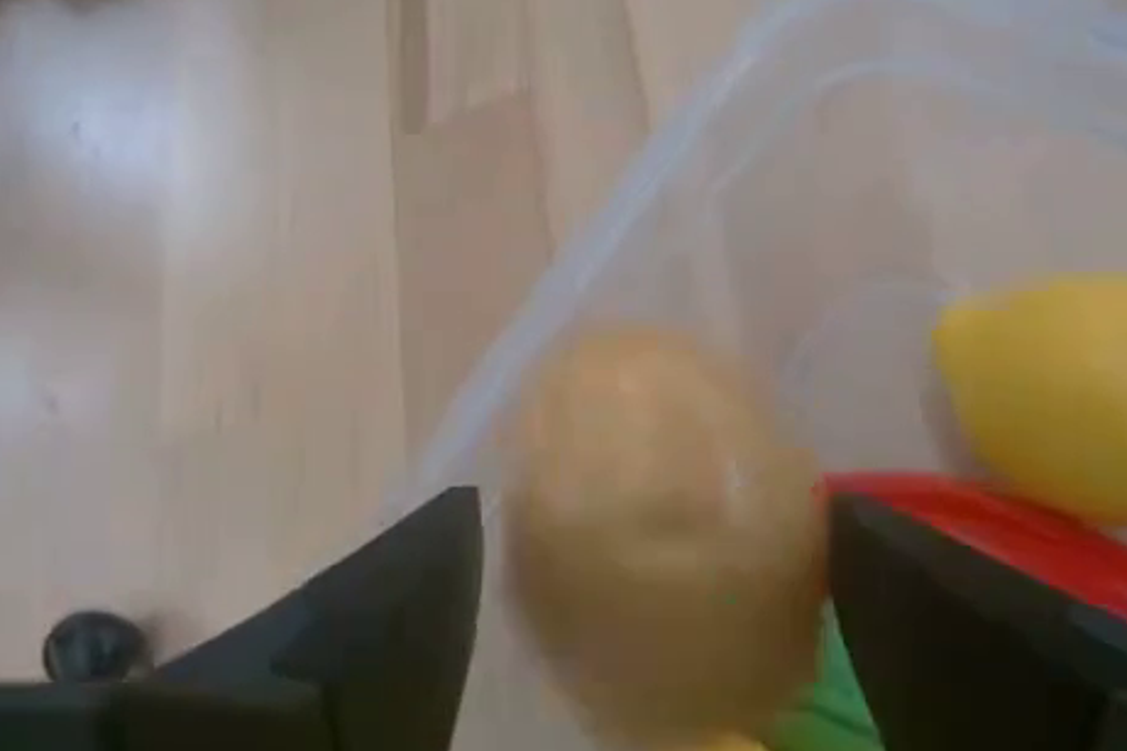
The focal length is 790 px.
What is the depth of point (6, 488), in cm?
27.6
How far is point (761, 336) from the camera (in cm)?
19.1
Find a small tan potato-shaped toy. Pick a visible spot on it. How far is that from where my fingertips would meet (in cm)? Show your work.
Where the fingertips would meet: at (653, 548), depth ~ 10.9 cm
Small tan potato-shaped toy: at (663, 514), depth ~ 10.6 cm
Forward = object depth - fingertip depth = 10.6 - 10.9 = -0.3 cm
Right of the fingertips ~ 0.1 cm
Down from the fingertips ~ -0.5 cm
Distance = sqrt(forward**2 + right**2 + down**2) = sqrt((-0.3)**2 + 0.1**2 + (-0.5)**2) = 0.6 cm
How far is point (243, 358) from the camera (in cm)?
24.8
